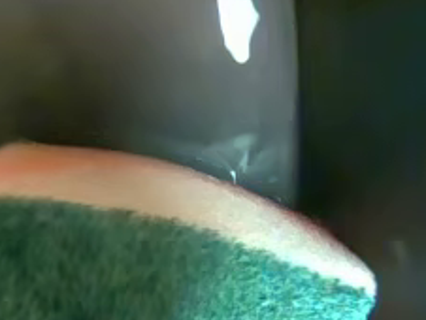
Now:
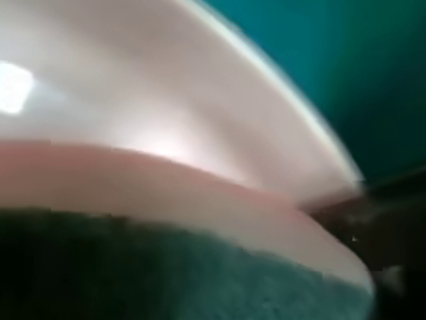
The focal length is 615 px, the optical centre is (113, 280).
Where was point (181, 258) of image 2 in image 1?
moved
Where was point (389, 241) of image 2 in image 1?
moved
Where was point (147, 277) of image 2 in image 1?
moved
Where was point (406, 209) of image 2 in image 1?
moved
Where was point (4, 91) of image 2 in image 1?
out of view
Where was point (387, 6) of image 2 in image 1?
out of view
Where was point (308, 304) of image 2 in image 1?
moved
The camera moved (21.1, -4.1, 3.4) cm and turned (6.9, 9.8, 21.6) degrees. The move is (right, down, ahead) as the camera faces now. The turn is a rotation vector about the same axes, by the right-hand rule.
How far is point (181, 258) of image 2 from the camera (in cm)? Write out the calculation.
Match in image 1: it moved, so can't triangulate
Depth by eye ≈ 6.9 cm
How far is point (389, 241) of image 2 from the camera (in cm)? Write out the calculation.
Match in image 1: it moved, so can't triangulate
Depth by eye ≈ 8.5 cm
